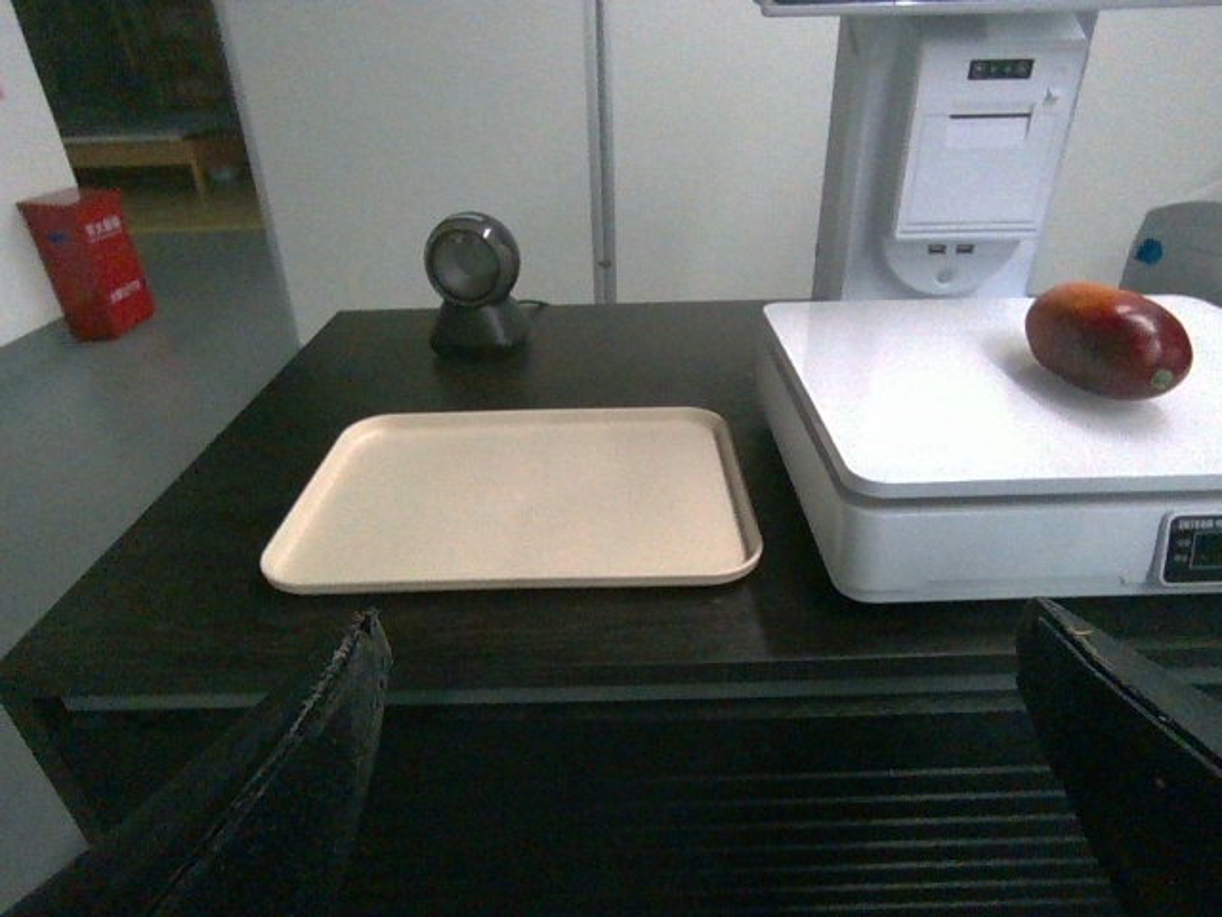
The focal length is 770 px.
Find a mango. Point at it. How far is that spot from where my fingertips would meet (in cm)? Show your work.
Where the fingertips would meet: pixel (696, 649), depth ≈ 10.0 cm
Mango: pixel (1110, 341), depth ≈ 41.9 cm
Forward = object depth − fingertip depth = 41.9 − 10.0 = 31.9 cm
Right of the fingertips ≈ 25.5 cm
Down from the fingertips ≈ -9.6 cm
Distance = √(forward² + right² + down²) = √(31.9² + 25.5² + (-9.6)²) = 42.0 cm
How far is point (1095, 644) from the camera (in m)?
0.086
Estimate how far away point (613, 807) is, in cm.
43.0
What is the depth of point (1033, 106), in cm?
57.6
